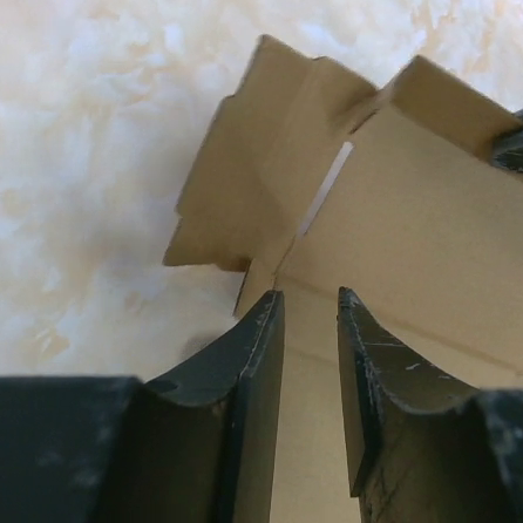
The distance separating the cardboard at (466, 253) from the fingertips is 7.5 cm.
